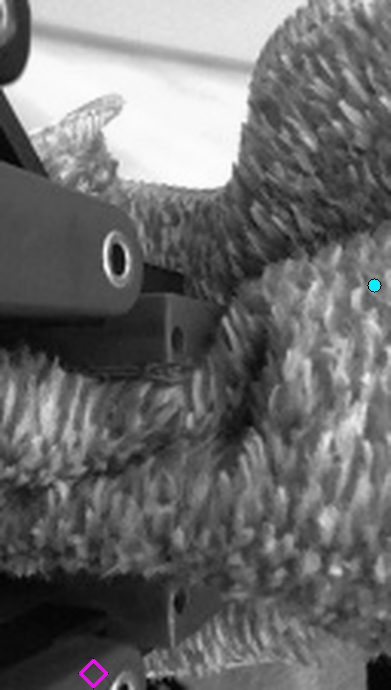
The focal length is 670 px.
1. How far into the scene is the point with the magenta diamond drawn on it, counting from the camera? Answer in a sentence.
I'd estimate 70 mm.
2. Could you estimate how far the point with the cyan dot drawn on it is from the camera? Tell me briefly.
About 88 mm.
